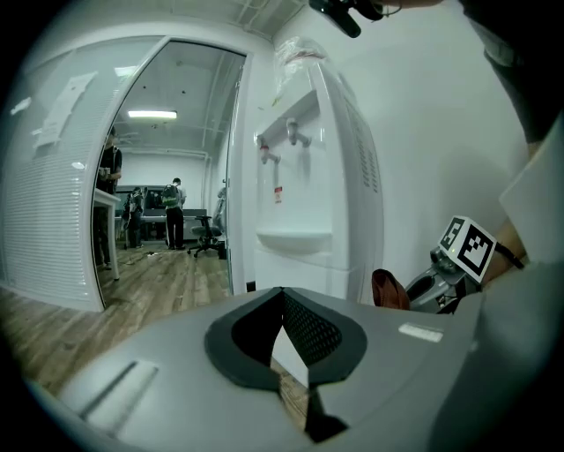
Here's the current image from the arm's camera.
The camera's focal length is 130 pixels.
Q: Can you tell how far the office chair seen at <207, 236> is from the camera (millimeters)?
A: The depth is 2078 mm.
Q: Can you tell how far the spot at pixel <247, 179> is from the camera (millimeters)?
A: The depth is 792 mm.
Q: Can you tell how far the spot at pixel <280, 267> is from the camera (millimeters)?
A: The depth is 301 mm.
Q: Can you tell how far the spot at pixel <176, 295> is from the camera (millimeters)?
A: The depth is 725 mm.
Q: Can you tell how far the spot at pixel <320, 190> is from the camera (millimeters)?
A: The depth is 245 mm.
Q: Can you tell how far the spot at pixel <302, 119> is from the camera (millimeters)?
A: The depth is 267 mm.
